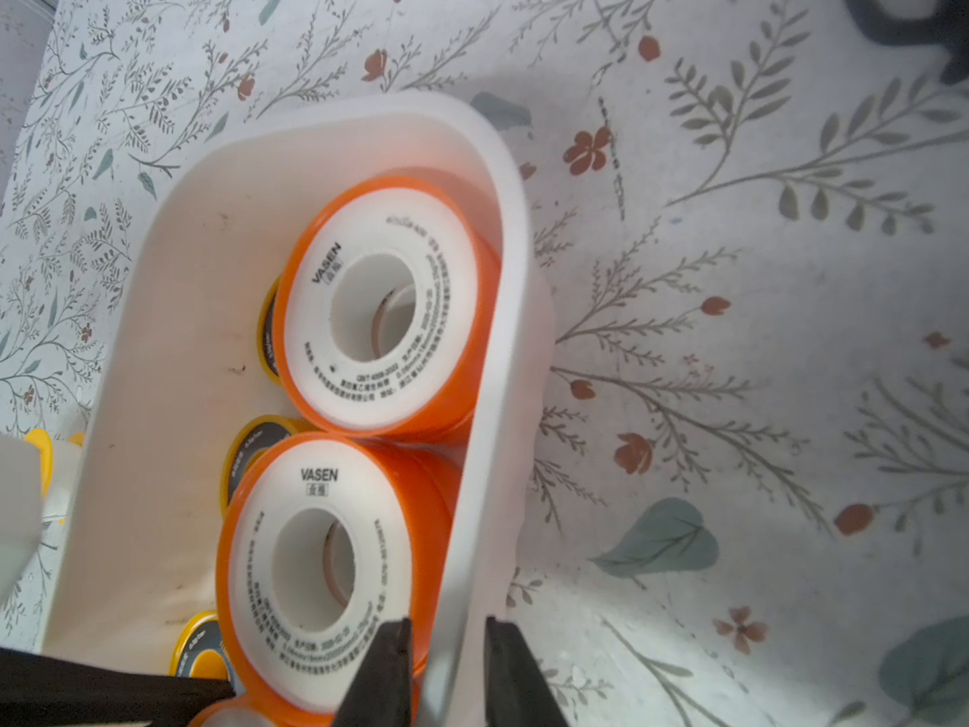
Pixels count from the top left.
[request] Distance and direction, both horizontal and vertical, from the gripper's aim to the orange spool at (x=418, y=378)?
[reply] 8 millimetres to the left, 38 millimetres up
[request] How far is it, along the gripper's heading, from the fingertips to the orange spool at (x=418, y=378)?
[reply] 46 millimetres
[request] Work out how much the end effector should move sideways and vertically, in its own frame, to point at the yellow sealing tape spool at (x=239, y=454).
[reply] 91 millimetres to the left, 22 millimetres down
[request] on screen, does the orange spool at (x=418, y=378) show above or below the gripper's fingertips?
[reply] above
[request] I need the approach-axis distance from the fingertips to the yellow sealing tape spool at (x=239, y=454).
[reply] 101 millimetres
